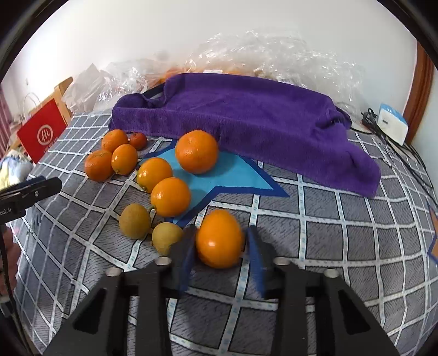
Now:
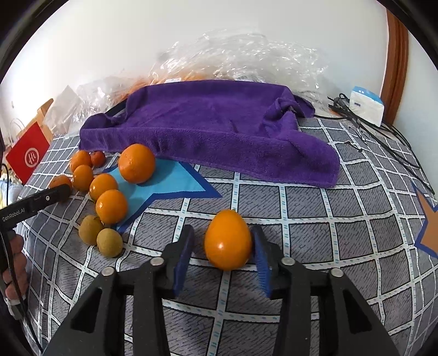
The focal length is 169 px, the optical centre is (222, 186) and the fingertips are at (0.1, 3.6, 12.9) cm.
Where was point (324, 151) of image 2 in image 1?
[371, 165]
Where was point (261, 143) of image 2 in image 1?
[328, 151]
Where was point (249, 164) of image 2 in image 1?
[311, 169]
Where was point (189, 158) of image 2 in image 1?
[252, 154]
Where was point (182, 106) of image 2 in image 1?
[228, 99]
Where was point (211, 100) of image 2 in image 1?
[257, 97]
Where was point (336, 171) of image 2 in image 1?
[376, 184]
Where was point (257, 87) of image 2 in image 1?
[301, 92]
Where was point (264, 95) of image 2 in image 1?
[307, 101]
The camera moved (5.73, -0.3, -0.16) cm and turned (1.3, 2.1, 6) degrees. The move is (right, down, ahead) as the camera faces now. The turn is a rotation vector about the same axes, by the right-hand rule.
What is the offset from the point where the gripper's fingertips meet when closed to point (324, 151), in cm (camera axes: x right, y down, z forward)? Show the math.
Match in image 1: (371, 165)
Lens distortion: too large to triangulate
Depth ~ 13.6 cm
Right of the camera ~ 9.6 cm
Down from the camera ~ -3.3 cm
Offset = (right, down, depth) - fingertips = (9.6, -3.3, 13.6) - (0.1, 3.6, 12.9) = (9.5, -6.9, 0.7) cm
Between the fingers? no
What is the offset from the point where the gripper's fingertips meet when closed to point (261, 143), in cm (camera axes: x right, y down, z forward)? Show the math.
Match in image 1: (328, 151)
Lens distortion: too large to triangulate
Depth ~ 14.0 cm
Right of the camera ~ 3.3 cm
Down from the camera ~ -3.7 cm
Offset = (right, down, depth) - fingertips = (3.3, -3.7, 14.0) - (0.1, 3.6, 12.9) = (3.2, -7.3, 1.1) cm
Between the fingers? no
